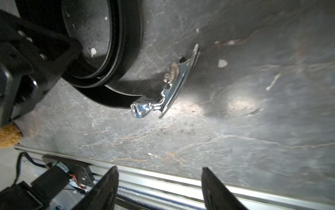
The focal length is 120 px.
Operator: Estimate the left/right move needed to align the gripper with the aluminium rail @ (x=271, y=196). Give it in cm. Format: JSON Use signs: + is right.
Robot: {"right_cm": 13.6}
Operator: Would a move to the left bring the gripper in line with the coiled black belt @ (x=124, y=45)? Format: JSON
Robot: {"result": true}
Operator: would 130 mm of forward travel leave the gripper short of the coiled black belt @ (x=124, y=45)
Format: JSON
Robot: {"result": false}
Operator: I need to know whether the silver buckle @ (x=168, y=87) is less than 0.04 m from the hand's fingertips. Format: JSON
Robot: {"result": false}
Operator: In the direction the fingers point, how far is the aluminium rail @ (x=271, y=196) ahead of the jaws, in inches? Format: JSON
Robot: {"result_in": 0.9}
